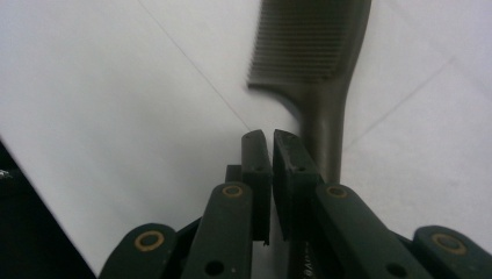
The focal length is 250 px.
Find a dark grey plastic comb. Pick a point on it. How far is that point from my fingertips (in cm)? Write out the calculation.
Where the fingertips would meet: at (265, 153), depth ≈ 11.2 cm
Dark grey plastic comb: at (311, 30), depth ≈ 12.1 cm
Forward = object depth − fingertip depth = 12.1 − 11.2 = 0.9 cm
Right of the fingertips ≈ 2.3 cm
Down from the fingertips ≈ -5.9 cm
Distance = √(forward² + right² + down²) = √(0.9² + 2.3² + (-5.9)²) = 6.4 cm
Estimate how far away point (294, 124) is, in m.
0.123
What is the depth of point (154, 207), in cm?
12.9
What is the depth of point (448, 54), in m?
0.116
